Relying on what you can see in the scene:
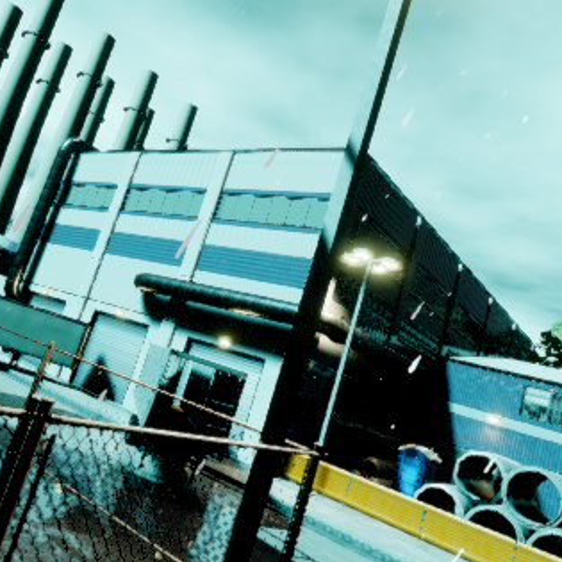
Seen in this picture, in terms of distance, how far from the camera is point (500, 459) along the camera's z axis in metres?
24.3

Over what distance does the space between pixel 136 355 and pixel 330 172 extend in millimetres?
14412

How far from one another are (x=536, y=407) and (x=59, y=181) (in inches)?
1280

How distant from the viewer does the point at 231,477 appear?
20068mm

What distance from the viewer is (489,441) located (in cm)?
2940

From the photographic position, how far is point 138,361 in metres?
30.4

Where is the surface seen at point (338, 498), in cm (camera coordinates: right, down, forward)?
(211, 848, 2309)

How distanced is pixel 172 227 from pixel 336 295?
10957 millimetres

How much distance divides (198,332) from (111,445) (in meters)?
9.58

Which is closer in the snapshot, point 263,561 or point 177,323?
point 263,561

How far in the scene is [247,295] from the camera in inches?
1033

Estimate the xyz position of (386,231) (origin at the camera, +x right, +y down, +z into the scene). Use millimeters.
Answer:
(5324, -2660, 30239)

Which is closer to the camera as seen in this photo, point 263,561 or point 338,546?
point 263,561

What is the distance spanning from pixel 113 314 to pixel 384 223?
16090 mm

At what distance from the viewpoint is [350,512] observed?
872 inches

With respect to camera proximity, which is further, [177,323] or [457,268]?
[457,268]

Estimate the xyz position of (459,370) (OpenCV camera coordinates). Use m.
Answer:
(9.16, 4.60, 31.16)

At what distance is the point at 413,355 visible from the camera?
35303mm

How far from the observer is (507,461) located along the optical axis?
25542mm

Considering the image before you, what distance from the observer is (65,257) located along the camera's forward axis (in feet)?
121

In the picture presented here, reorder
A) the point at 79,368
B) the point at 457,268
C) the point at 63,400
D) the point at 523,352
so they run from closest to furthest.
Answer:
1. the point at 63,400
2. the point at 79,368
3. the point at 457,268
4. the point at 523,352

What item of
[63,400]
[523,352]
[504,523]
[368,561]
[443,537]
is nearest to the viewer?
[368,561]

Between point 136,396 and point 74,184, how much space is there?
70.7 ft
